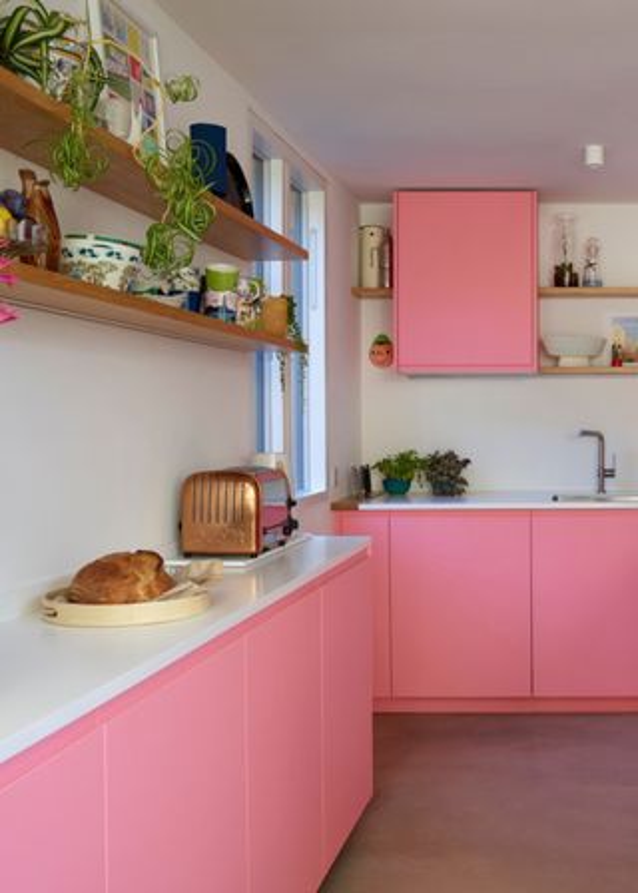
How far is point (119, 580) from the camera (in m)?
1.941
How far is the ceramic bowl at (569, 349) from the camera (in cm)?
493.0
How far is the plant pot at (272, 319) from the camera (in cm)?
308.2
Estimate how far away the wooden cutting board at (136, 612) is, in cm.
186.0
